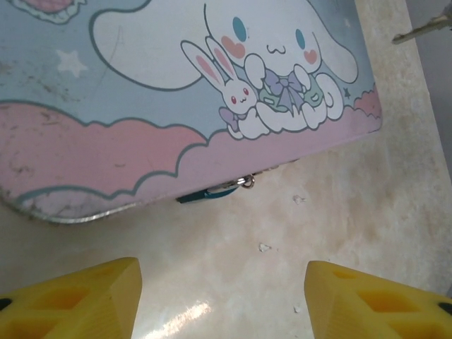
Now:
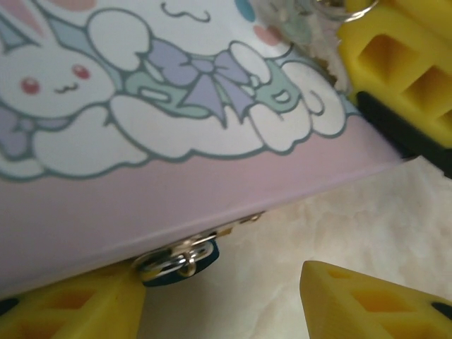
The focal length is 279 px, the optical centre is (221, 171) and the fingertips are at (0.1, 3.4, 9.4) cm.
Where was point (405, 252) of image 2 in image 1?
[355, 192]
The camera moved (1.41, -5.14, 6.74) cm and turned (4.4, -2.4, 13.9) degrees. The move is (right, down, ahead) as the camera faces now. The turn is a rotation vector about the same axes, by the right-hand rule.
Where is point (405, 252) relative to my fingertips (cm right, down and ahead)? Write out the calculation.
Match in image 1: (355, 192)
Lens distortion: small
Corrected for the turn = (355, 192) rotated by (-4.4, 2.4, -13.9) degrees = (374, 179)
Shift in y = 179 − 252 = -73 px
Pixels from centre = 179 − 171 = 8 px
Depth = (focal length × move down − pixels from centre × move ahead) / shift = (279 × (-5.14) − 8 × 6.74) / (-73) = (-1434.06 − 53.92) / (-73) = -1487.98 / (-73) = 20.4 cm
Right of the camera ≈ 13.7 cm
Down from the camera ≈ 6.0 cm
Offset = (right, down, depth) − fingertips = (13.7, 6.0, 20.4) − (0.1, 3.4, 9.4) = (13.6, 2.6, 11.0) cm
Between the fingers? no
